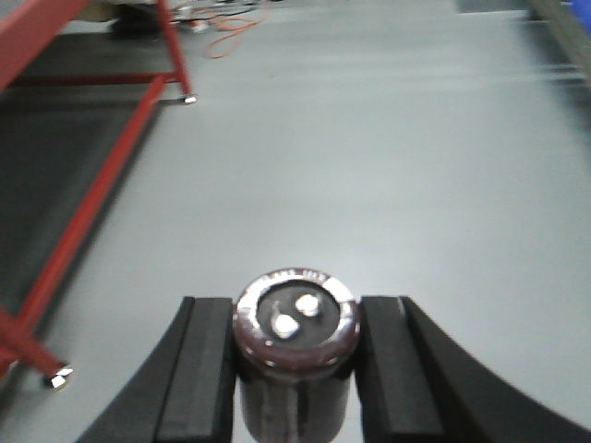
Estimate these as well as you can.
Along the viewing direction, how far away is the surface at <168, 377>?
~9.8 centimeters

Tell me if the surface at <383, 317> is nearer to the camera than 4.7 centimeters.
no

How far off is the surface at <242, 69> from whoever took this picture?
~233.1 centimeters

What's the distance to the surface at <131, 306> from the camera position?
~144.7 centimeters

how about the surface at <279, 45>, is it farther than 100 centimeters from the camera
yes

